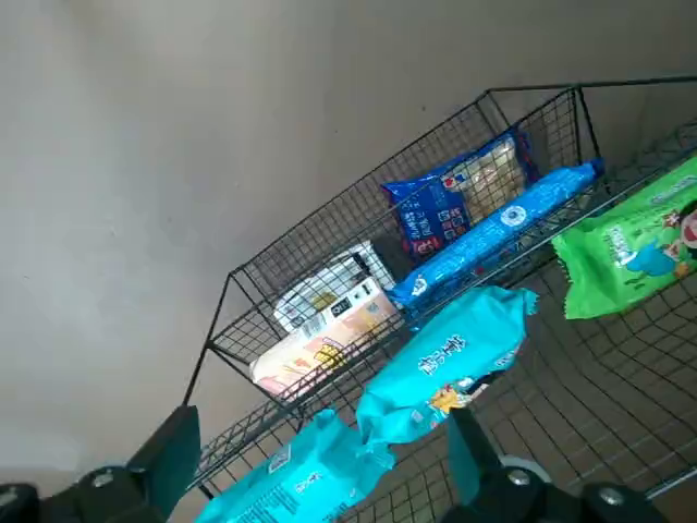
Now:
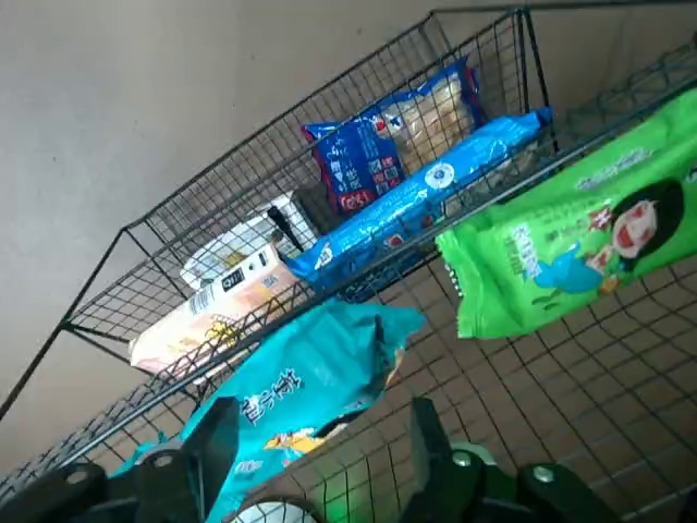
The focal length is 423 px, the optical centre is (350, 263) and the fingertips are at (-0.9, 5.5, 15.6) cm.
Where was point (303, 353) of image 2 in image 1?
[463, 323]
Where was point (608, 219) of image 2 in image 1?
[676, 220]
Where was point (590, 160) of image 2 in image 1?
[655, 185]
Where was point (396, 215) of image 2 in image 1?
[479, 248]
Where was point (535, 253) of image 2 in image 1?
[626, 245]
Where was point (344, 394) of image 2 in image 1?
[498, 350]
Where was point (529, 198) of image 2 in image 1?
[615, 211]
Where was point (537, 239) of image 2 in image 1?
[627, 235]
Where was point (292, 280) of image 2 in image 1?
[389, 308]
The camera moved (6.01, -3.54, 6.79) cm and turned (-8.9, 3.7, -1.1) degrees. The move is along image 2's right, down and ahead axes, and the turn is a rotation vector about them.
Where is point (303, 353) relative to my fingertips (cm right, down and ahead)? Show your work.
Same point in image 1: (463, 323)
Lens distortion: small
With the camera's turn undone = (463, 323) rotated by (8.9, -3.7, 1.1) degrees = (433, 258)
Disparity in x = 433 - 303 = 130 px
Pixels from centre = 433 - 350 = 83 px
Depth = (focal length * move right - pixels from centre * move ahead) / disparity = (423 * 6.01 - 83 * 6.79) / 130 = (2542.23 - 563.57) / 130 = 1978.66 / 130 = 15.2 cm
Right of the camera = (x - centre x) * depth / focal length = (303 - 350) * 15.2 / 423 = -1.7 cm
Down from the camera = (y - centre y) * depth / focal length = (353 - 263) * 15.2 / 423 = 3.2 cm
From the fingertips = (right, down, depth) - fingertips = (-1.7, 3.2, 15.2) - (-0.9, 5.5, 15.6) = (-0.8, -2.3, -0.4) cm
Would the fingertips close on that exact spot? no
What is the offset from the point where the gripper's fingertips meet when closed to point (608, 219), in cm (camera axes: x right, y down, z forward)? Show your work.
Same point in image 1: (676, 220)
Lens distortion: small
With the camera's turn undone = (676, 220) rotated by (8.9, -3.7, 1.1) degrees = (644, 162)
Disparity in y = 162 - 219 = -57 px
Pixels from centre = 162 - 263 = -101 px
Depth = (focal length * move down - pixels from centre * move ahead) / disparity = (423 * (-3.54) - (-101) * 6.79) / (-57) = (-1497.42 - (-685.79)) / (-57) = -811.63 / (-57) = 14.2 cm
Right of the camera = (x - centre x) * depth / focal length = (608 - 350) * 14.2 / 423 = 8.7 cm
Down from the camera = (y - centre y) * depth / focal length = (219 - 263) * 14.2 / 423 = -1.5 cm
From the fingertips = (right, down, depth) - fingertips = (8.7, -1.5, 14.2) - (-0.9, 5.5, 15.6) = (9.6, -7.0, -1.4) cm
Would the fingertips close on that exact spot? no
